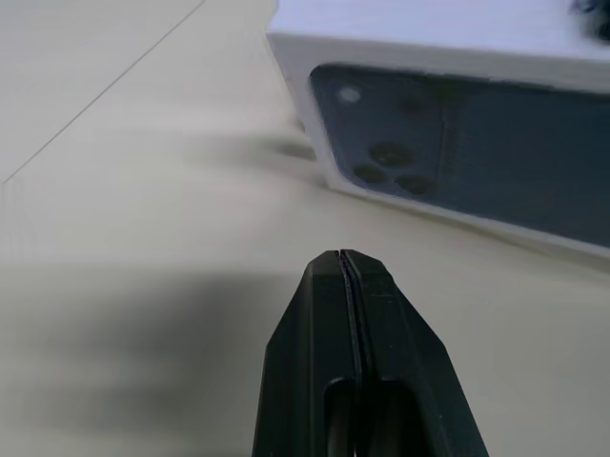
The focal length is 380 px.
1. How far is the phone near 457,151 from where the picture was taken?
around 10.3 cm
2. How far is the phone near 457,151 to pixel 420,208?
around 5.0 cm
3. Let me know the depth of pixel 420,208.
around 15.1 cm
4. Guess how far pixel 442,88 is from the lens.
around 9.1 cm
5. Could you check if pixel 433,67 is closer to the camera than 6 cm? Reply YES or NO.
NO
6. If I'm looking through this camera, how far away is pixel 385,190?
around 15.0 cm
